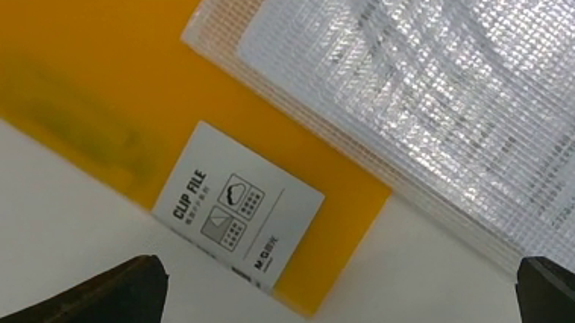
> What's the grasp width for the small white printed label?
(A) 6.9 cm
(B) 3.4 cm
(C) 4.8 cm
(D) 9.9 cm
(A)
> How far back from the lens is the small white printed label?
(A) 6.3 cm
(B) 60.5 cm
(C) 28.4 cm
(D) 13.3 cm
(C)
